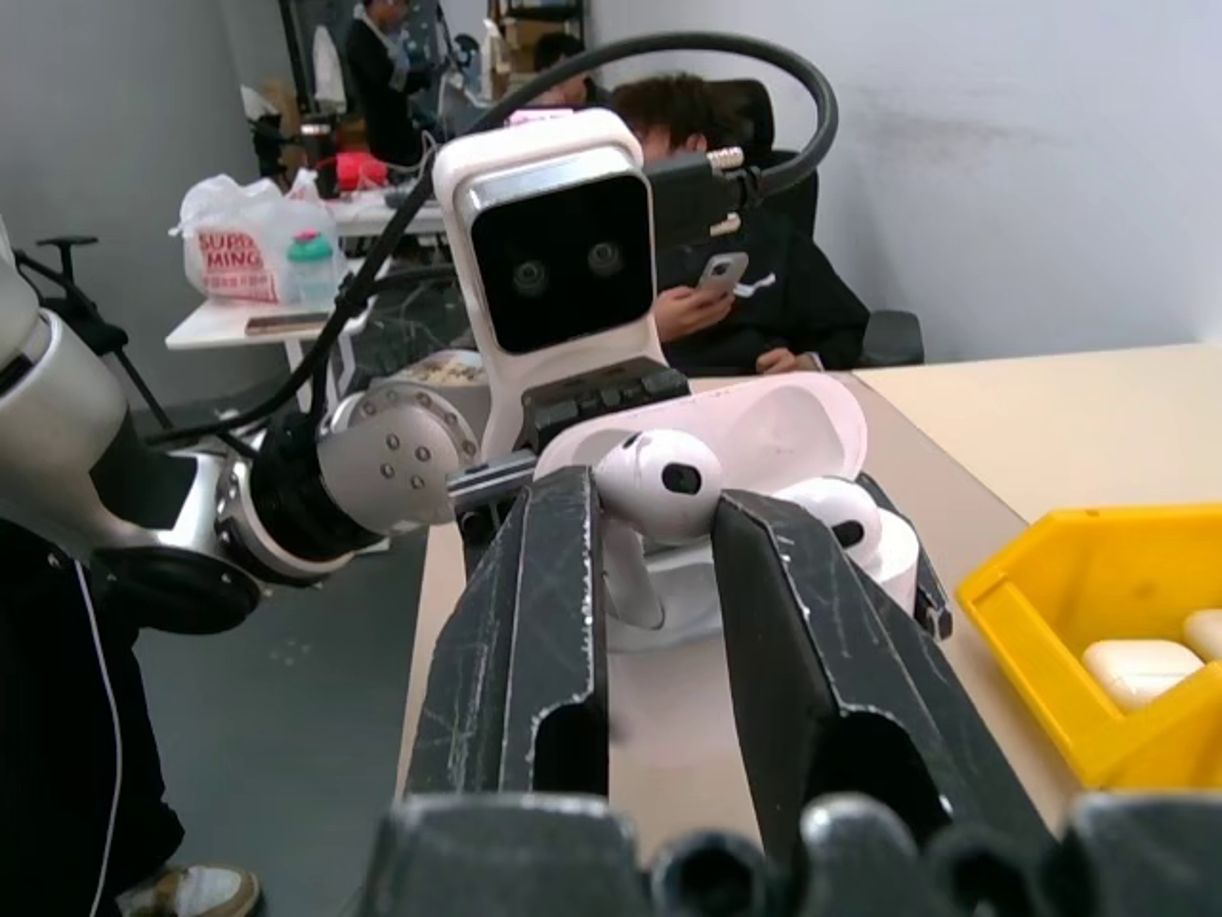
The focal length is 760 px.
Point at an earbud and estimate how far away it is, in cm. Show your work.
Position in the image: (659, 478)
Opposite edges: (608, 455), (715, 508)
Size in pixels = √((715 - 608)² + (508 - 455)²) = 119 px
Real size ≈ 1.6 cm
Depth = focal length × real size / size in pixels = 760 × 1.6 / 119 = 10.2 cm
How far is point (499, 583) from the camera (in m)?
0.069
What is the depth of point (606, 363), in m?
0.181
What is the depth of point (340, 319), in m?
0.245
